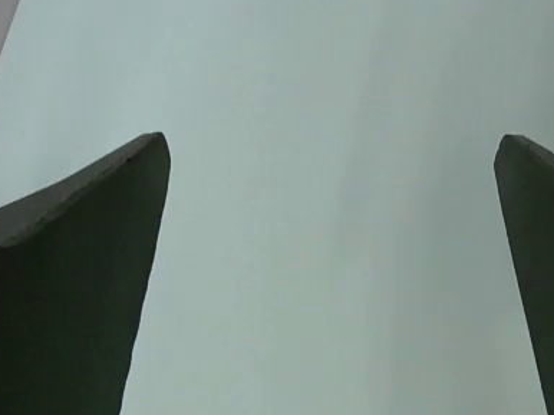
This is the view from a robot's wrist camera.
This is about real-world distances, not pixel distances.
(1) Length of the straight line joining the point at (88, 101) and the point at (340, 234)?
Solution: 30.8 cm
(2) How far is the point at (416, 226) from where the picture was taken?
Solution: 38.2 cm
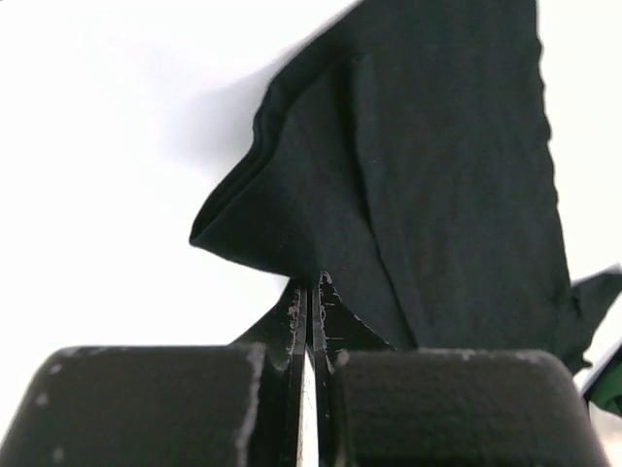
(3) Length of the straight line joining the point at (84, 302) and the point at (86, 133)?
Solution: 7.4 cm
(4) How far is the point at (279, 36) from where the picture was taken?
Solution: 17.9 cm
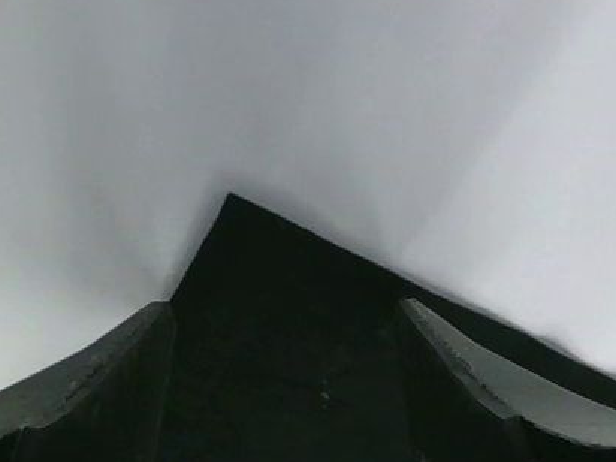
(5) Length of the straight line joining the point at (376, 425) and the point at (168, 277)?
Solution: 7.7 cm
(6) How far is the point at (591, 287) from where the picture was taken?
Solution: 16.4 cm
